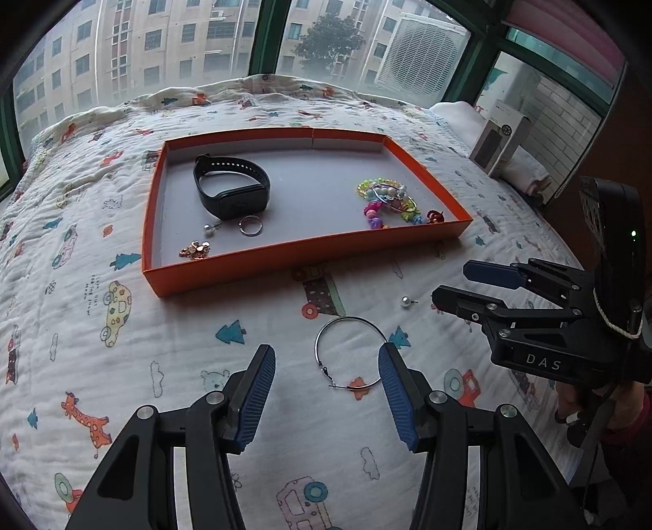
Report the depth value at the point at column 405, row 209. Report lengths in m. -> approx. 0.246 metres
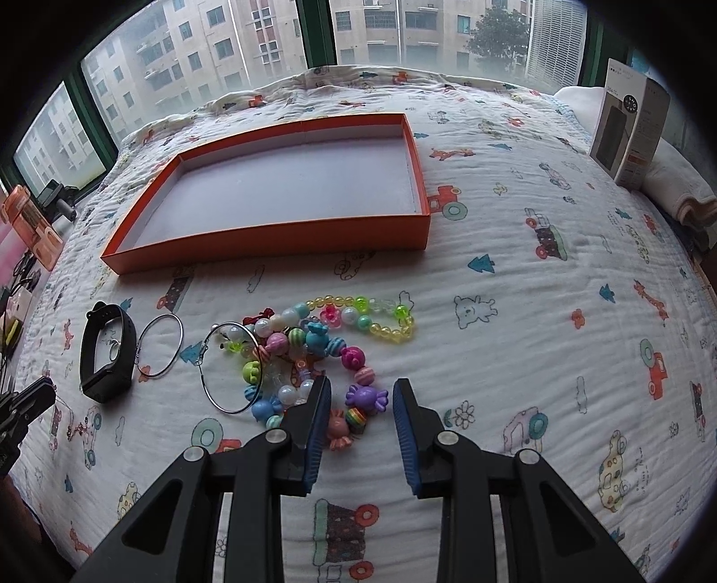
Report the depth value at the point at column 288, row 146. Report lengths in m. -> approx. 0.276 metres
